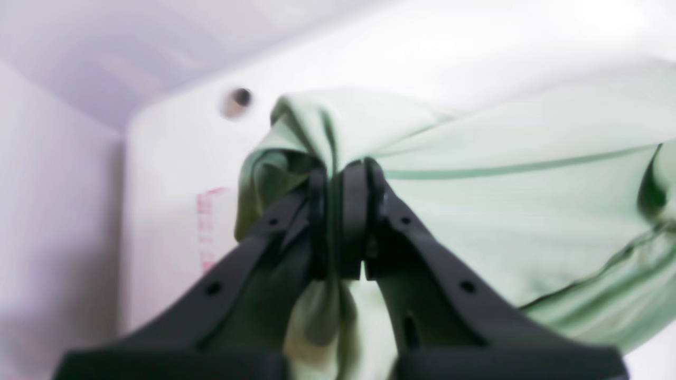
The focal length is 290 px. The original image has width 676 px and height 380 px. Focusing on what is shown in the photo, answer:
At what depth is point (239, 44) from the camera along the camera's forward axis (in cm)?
50.6

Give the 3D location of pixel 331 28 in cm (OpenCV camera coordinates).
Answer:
(-2.1, -29.5, 51.3)

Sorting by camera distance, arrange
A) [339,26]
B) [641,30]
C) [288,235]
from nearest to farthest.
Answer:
[288,235] → [641,30] → [339,26]

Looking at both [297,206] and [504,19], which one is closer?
[297,206]

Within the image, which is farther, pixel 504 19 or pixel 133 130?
pixel 133 130

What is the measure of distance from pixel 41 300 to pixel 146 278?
141 millimetres

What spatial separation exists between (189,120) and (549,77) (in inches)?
23.85

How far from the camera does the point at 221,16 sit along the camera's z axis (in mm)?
457

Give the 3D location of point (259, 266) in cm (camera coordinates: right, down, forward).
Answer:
(-2.1, 1.8, 7.1)

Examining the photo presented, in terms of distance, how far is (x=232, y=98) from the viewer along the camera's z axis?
0.552m

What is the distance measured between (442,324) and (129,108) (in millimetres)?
698

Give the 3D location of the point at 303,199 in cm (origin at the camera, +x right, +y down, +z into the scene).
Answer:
(-1.4, 0.2, 10.0)

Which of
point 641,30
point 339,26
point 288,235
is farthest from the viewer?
point 339,26

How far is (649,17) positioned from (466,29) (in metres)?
0.220

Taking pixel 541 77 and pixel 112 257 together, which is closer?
pixel 541 77

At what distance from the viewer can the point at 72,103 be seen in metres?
0.523

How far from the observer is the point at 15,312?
389mm

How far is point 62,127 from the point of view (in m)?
0.500

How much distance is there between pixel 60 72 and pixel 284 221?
63.4 cm

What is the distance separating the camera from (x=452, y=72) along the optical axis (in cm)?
41.6

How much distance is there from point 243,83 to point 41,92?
335mm

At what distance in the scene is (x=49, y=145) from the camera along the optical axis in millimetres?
475

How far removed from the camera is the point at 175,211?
492mm
